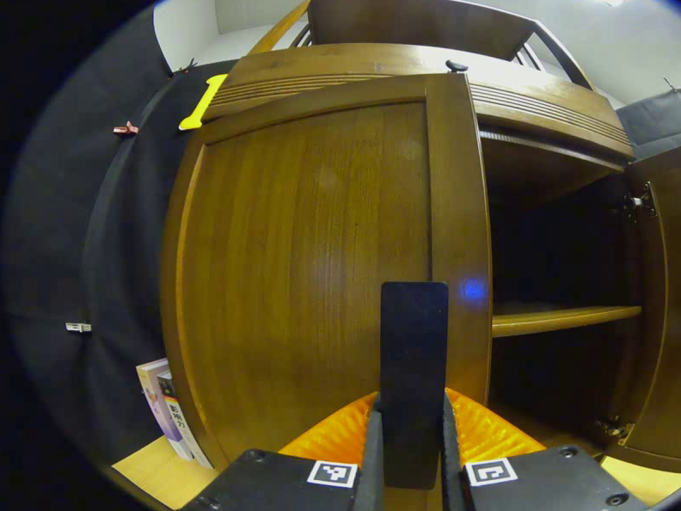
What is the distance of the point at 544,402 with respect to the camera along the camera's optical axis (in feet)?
1.206

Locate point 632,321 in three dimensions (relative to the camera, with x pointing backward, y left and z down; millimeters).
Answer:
(-193, -370, 100)

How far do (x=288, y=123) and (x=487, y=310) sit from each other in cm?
22.7

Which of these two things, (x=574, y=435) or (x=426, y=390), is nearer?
(x=426, y=390)

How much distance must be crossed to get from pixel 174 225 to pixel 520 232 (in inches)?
25.87

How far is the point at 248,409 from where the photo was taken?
188 millimetres

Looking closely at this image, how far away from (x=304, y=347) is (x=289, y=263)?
65mm

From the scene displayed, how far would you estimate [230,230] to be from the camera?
8.40 inches

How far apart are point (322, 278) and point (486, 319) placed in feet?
0.347

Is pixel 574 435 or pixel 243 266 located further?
pixel 574 435

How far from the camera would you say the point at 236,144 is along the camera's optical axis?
0.232m

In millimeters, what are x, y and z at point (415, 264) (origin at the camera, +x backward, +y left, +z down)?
(-161, -45, 6)

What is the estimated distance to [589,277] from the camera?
30.1cm

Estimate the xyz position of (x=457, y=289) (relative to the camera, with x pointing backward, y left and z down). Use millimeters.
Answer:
(-147, -67, 22)

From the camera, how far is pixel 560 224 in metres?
0.389

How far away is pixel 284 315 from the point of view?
0.606 feet

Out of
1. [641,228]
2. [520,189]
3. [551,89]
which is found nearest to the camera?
[641,228]

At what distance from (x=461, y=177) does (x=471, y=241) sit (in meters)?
0.049

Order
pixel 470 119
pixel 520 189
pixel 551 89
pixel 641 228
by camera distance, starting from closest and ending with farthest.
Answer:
pixel 470 119, pixel 641 228, pixel 551 89, pixel 520 189

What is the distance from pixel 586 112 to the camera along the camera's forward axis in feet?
0.695

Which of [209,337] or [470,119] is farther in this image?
[209,337]

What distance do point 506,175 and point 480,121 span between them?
0.157 metres

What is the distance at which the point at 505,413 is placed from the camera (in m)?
0.425
